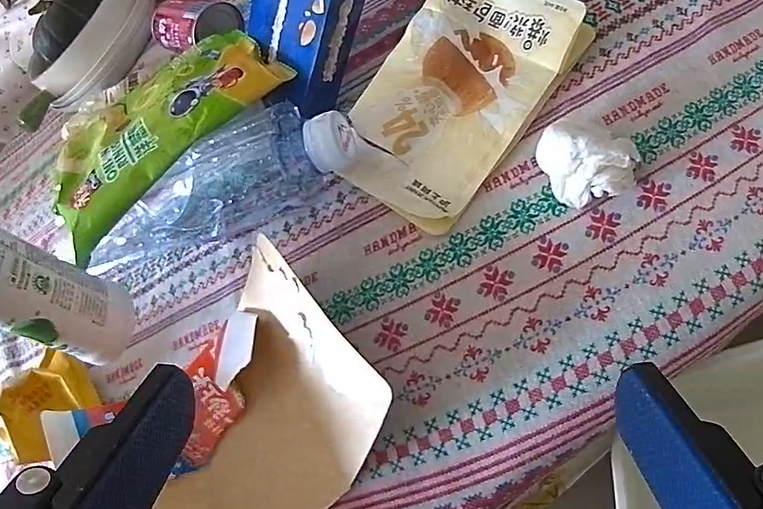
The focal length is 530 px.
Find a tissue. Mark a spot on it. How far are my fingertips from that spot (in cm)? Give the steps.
Where the fingertips would meet: pixel (410, 366), depth ≈ 12.9 cm
Tissue: pixel (586, 162), depth ≈ 22.0 cm
Ahead = object depth - fingertip depth = 22.0 - 12.9 = 9.1 cm
Right of the fingertips ≈ 7.7 cm
Down from the fingertips ≈ -6.2 cm
Total distance = √(ahead² + right² + down²) = √(9.1² + 7.7² + (-6.2)²) = 13.4 cm
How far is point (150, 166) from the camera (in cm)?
28.0
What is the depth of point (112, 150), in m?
0.30
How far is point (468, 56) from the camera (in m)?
0.28
